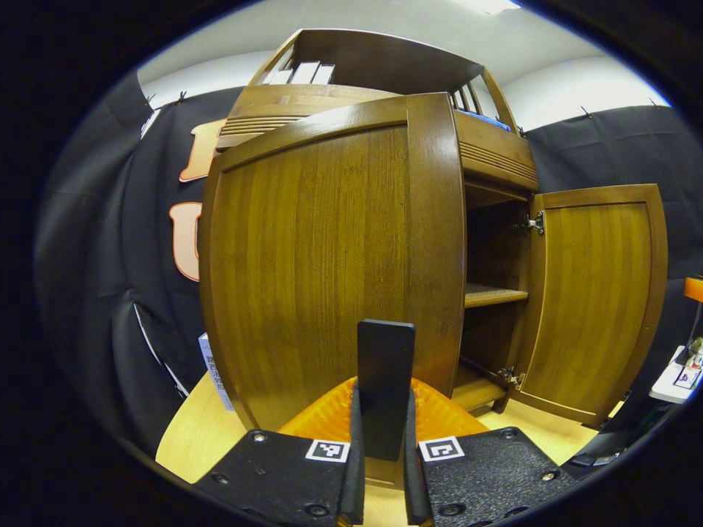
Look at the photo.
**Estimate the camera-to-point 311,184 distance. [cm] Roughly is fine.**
19 centimeters.

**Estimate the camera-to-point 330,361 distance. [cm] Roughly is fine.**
19 centimeters.

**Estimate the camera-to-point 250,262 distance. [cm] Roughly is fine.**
22 centimeters.

